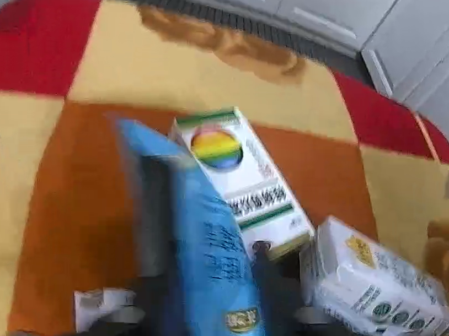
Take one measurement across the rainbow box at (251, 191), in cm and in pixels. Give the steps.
True size ≈ 10.3 cm
Edge pixels: (200, 114), (289, 250)
Apparent size = √((289 - 200)² + (250 - 114)²) = 163 px
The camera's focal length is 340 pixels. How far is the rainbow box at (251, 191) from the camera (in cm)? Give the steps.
Depth = focal length · true size / apparent size = 340 · 10.3 / 163 = 21.5 cm
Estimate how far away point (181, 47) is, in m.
0.298
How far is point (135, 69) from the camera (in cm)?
26.7
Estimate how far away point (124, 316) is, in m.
0.080
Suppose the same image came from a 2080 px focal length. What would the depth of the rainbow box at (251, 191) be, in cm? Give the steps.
Depth = focal length · true size / apparent size = 2080 · 10.3 / 163 = 131.4 cm
